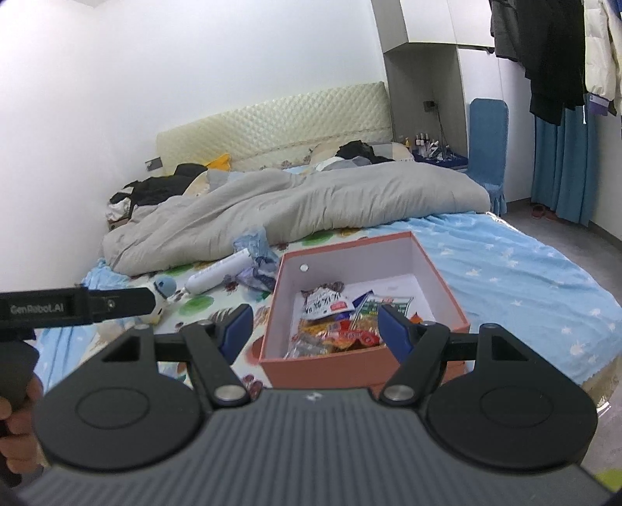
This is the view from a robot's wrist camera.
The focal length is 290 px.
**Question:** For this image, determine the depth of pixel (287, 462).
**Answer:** Roughly 3.8 cm.

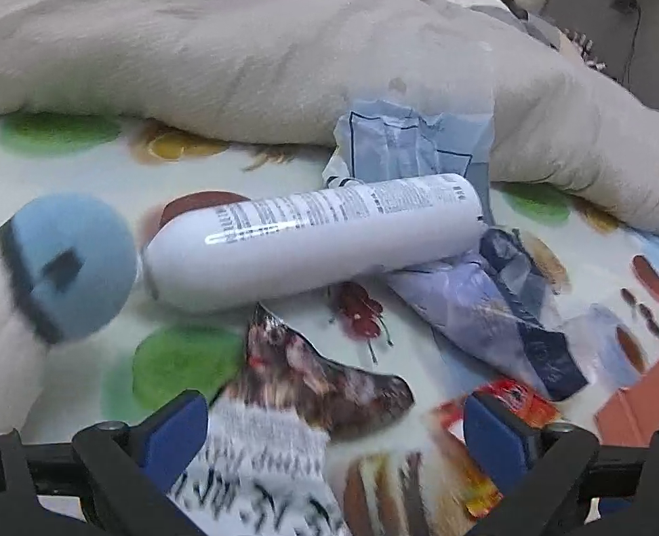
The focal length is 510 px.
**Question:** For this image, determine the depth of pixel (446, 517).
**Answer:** Roughly 24.2 cm.

